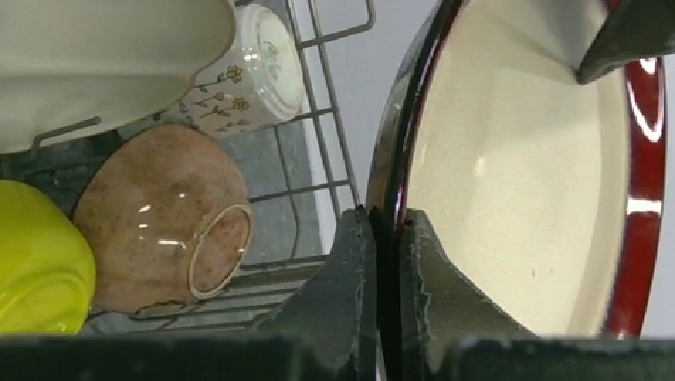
Range to the spot at x=90, y=88?
A) 32.0 cm
B) 7.0 cm
C) 11.6 cm
D) 19.3 cm

A

Has the spot at x=248, y=220 got more than 20 cm of space between it and the camera?
A) No
B) Yes

B

Which is nearer to us in this shot, the spot at x=339, y=72 or the spot at x=81, y=252?
A) the spot at x=339, y=72
B) the spot at x=81, y=252

B

Can you tell how far the spot at x=372, y=232 is from the camera?
A) 12.5 cm
B) 7.9 cm
C) 5.0 cm
D) 19.8 cm

A

What distance separates the spot at x=522, y=47 from the camera?
A) 19.2 cm
B) 28.7 cm
C) 12.9 cm
D) 42.8 cm

A

What's the depth to the spot at x=451, y=125?
A) 10.3 cm
B) 17.1 cm
C) 6.3 cm
D) 28.3 cm

B

Tell me the distance between the spot at x=451, y=125 and the spot at x=522, y=47.
A) 4.5 cm
B) 8.7 cm

A

